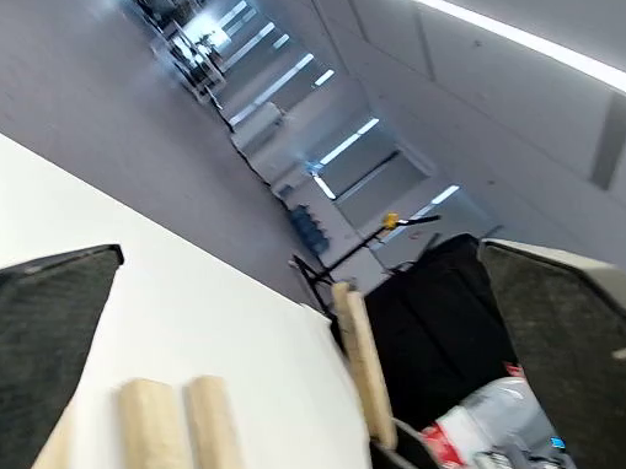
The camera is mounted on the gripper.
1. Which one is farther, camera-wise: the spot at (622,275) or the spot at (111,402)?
The spot at (111,402).
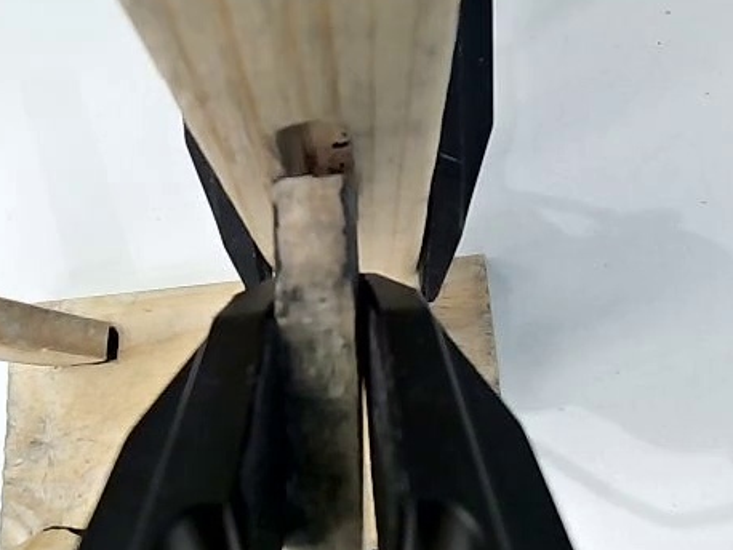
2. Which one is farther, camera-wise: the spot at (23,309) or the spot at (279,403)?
The spot at (23,309).
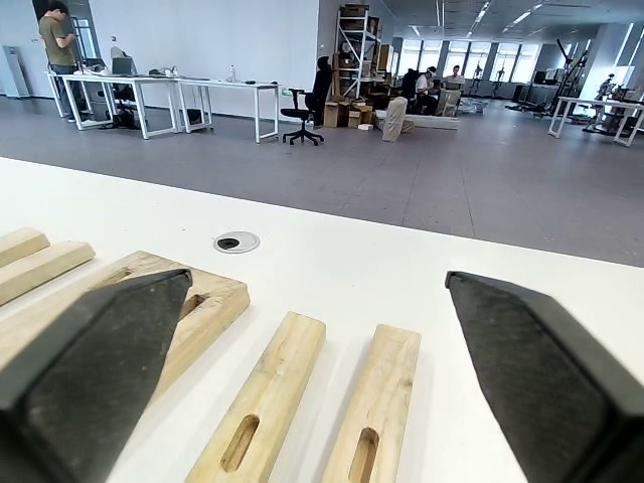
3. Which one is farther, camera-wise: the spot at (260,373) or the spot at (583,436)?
The spot at (260,373).
